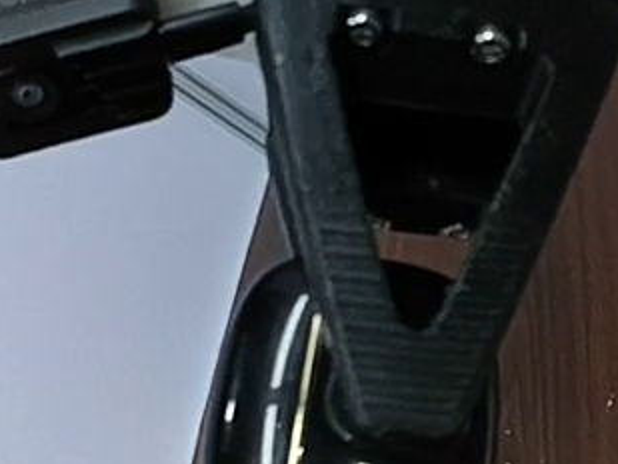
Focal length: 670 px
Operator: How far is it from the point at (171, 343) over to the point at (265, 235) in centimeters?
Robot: Best guess: 18.0 cm.
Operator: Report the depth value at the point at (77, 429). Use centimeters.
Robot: The camera is 67.4 cm from the point at (77, 429).
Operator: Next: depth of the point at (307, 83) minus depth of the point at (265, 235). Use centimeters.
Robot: My estimate is -74.2 cm.
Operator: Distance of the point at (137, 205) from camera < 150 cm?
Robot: Yes.
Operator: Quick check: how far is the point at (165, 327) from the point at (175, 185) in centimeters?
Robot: Roughly 18.8 cm.
